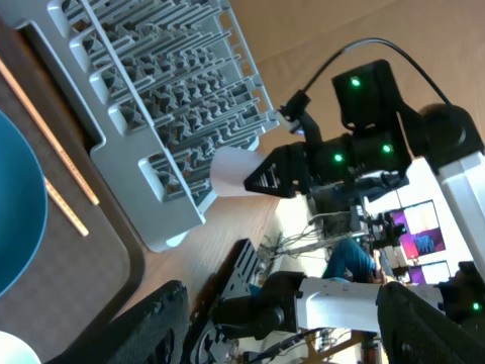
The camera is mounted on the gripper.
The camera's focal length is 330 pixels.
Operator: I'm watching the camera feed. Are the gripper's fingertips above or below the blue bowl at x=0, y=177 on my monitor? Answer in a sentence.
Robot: The gripper's fingertips appear below the blue bowl at x=0, y=177 in the picture.
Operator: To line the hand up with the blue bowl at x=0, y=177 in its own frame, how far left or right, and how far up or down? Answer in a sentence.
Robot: Move 25.0cm left and 5.1cm down.
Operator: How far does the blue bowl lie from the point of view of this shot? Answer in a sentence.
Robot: I'd estimate 28.8cm.
